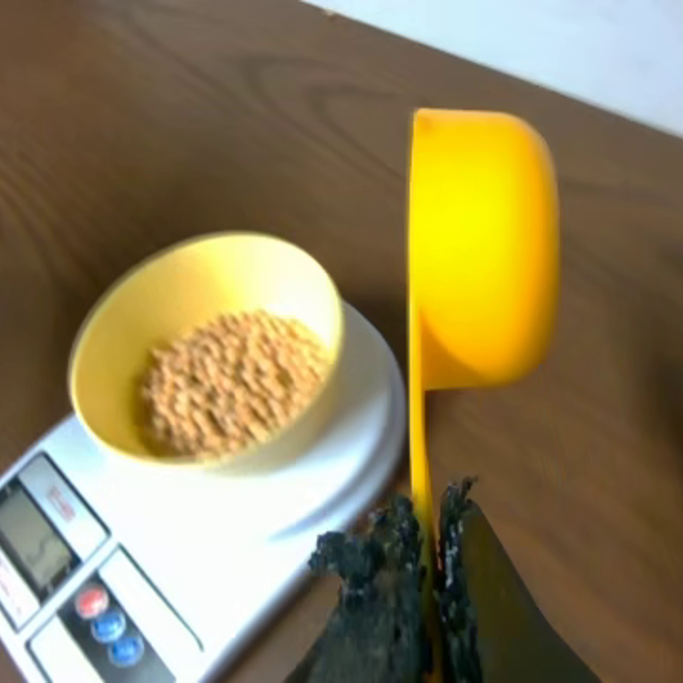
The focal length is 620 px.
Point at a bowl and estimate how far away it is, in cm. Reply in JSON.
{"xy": [221, 274], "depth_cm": 30.7}
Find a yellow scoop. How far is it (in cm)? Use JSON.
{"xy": [482, 186], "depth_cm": 11.5}
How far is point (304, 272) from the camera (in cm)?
28.7
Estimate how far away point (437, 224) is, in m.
0.113
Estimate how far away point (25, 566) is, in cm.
28.5
